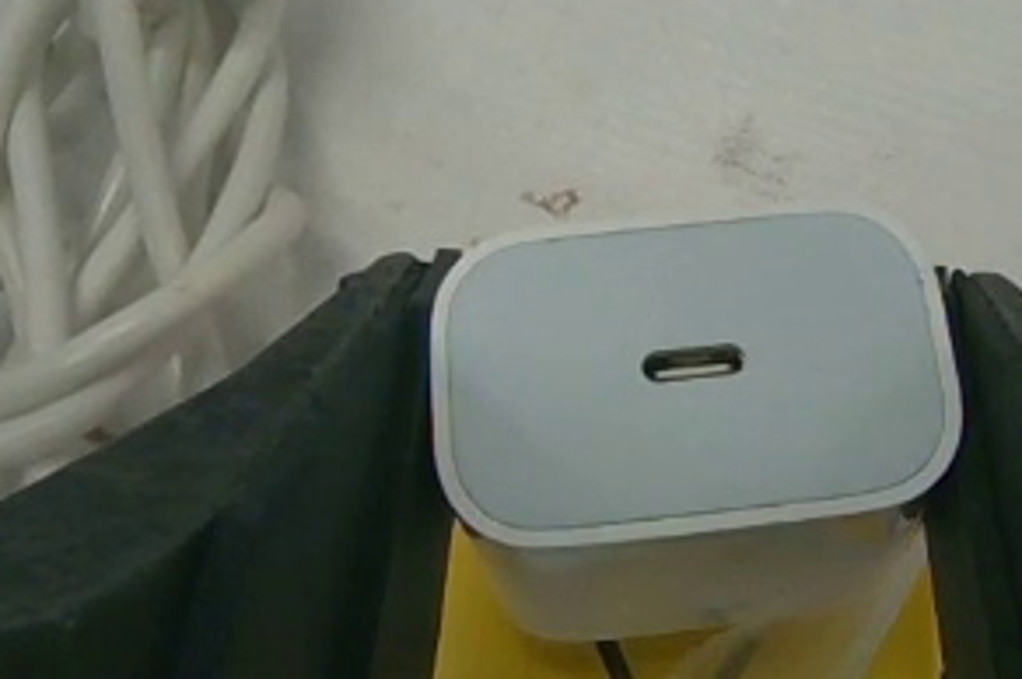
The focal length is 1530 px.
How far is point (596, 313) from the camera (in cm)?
12.4
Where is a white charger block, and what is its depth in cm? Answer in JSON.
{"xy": [694, 372], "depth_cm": 12.4}
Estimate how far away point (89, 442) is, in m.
0.242
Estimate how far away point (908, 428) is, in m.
0.120
